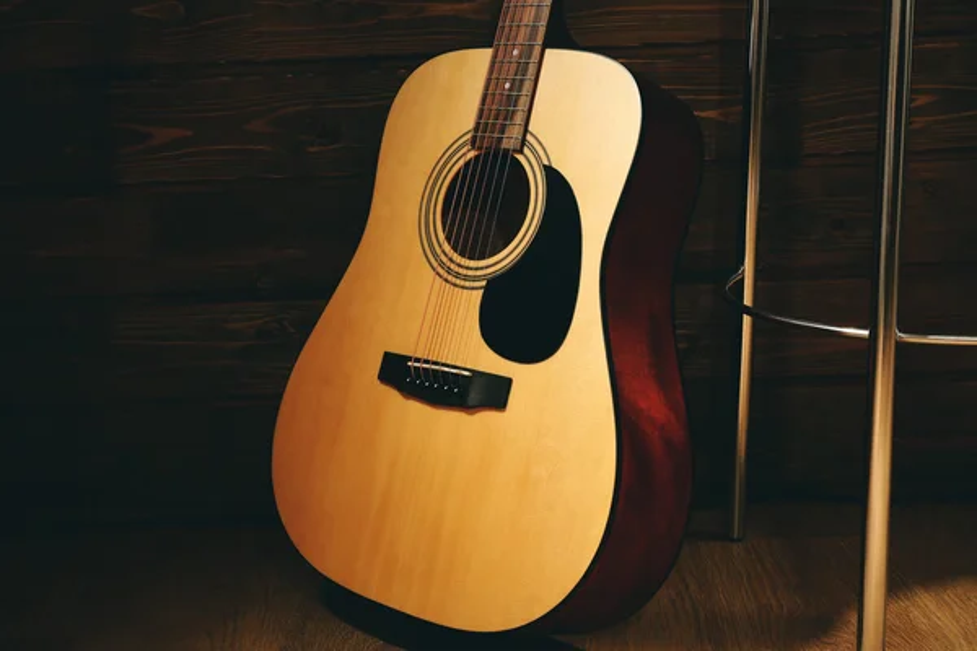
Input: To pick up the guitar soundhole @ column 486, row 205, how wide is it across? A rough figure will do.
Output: About 0.1 m across.
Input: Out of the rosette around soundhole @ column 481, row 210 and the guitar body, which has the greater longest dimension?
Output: bigger is the guitar body
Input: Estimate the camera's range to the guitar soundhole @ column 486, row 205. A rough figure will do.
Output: 1.3 m from the camera.
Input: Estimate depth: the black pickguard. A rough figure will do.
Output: Around 1.2 m.
